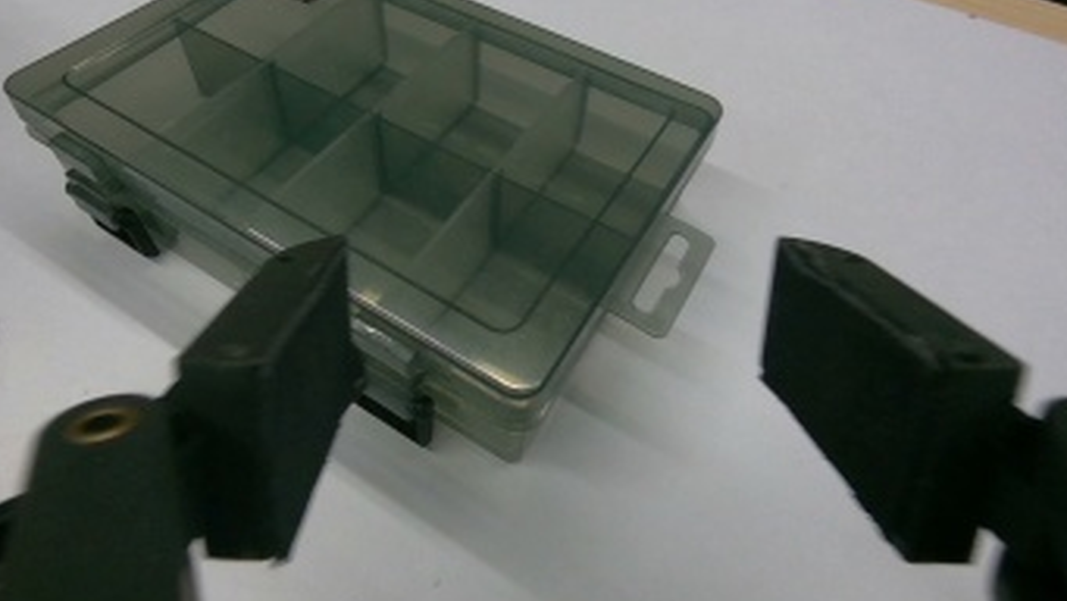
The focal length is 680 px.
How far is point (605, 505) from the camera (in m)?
0.192
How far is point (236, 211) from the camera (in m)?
0.189
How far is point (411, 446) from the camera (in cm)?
20.0
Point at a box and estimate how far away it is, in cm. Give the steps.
Pixel: (373, 164)
Opposite edges: (45, 57), (674, 313)
Apparent size = √((674 - 45)² + (313 - 57)²) = 679 px
Actual size ≈ 22.1 cm
Distance from the camera = focal length · actual size / apparent size = 680 · 22.1 / 679 = 22.1 cm
